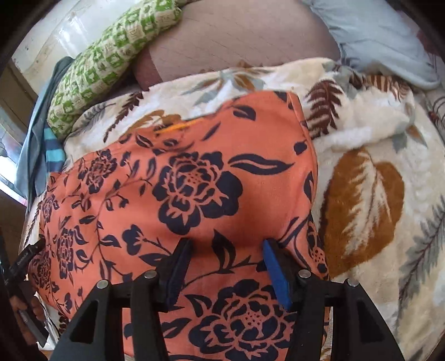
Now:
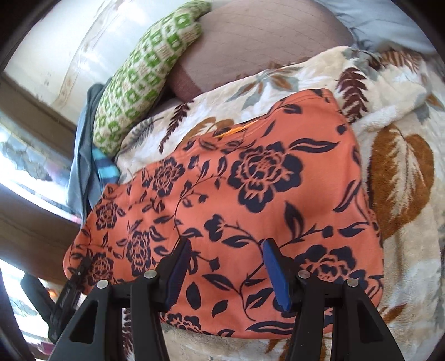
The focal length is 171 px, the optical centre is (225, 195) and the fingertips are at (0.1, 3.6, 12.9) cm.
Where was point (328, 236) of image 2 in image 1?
[263, 271]
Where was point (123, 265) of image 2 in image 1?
[54, 263]
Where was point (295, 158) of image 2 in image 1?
[234, 179]
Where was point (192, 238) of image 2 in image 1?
[109, 246]
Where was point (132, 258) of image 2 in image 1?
[59, 258]
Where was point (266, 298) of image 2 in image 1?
[180, 329]
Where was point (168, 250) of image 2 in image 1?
[87, 256]
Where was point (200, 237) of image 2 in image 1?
[118, 247]
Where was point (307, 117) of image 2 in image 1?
[261, 125]
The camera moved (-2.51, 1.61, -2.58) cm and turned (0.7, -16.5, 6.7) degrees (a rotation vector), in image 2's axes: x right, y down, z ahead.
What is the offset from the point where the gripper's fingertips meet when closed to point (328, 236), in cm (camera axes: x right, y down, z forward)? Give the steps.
Match in image 1: (263, 271)
Lens distortion: significant, but it mostly cancels in the depth
Without the rotation = (263, 271) rotated by (-0.7, 16.5, -6.7) degrees = (331, 275)
Disparity in y = 275 - 236 = 39 px
Pixels from centre = 275 - 195 = 80 px
Depth = (focal length * move down - pixels from centre * move ahead) / disparity = (171 * 1.61 - 80 * (-2.58)) / 39 = (275.31 - (-206.4)) / 39 = 481.71 / 39 = 12.4 cm
Right of the camera ≈ 8.8 cm
Down from the camera ≈ 3.5 cm
Offset = (right, down, depth) - fingertips = (8.8, 3.5, 12.4) - (0.1, 3.6, 12.9) = (8.7, -0.1, -0.5) cm
Would the fingertips close on that exact spot? no
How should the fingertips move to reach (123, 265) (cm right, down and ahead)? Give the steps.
Match in image 1: (54, 263)
Lens distortion: too large to triangulate
Depth by eye ≈ 23.1 cm
Right of the camera ≈ -17.1 cm
Down from the camera ≈ 11.6 cm
Offset = (right, down, depth) - fingertips = (-17.1, 11.6, 23.1) - (0.1, 3.6, 12.9) = (-17.2, 8.0, 10.2) cm
Would the fingertips close on that exact spot? no
